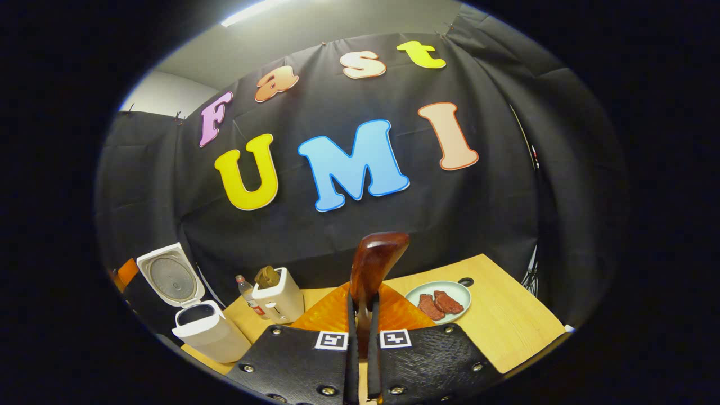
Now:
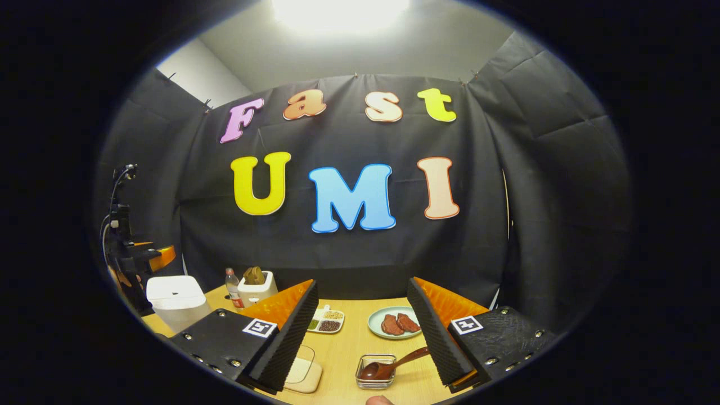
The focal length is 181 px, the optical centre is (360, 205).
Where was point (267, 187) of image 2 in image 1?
[257, 176]
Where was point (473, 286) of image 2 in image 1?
[508, 243]
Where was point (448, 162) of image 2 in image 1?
[451, 106]
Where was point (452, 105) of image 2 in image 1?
[437, 53]
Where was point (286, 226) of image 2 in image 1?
[289, 213]
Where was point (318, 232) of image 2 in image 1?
[324, 211]
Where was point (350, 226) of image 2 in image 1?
[358, 196]
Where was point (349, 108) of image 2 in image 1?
[324, 74]
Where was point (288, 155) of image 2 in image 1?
[269, 136]
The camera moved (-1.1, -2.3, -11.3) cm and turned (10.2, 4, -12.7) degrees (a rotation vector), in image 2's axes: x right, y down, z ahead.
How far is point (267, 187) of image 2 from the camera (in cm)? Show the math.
In image 1: (257, 176)
Lens distortion: too large to triangulate
Depth ≈ 76.9 cm
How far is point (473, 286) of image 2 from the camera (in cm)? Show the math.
In image 1: (508, 243)
Lens distortion: too large to triangulate
Depth ≈ 67.4 cm
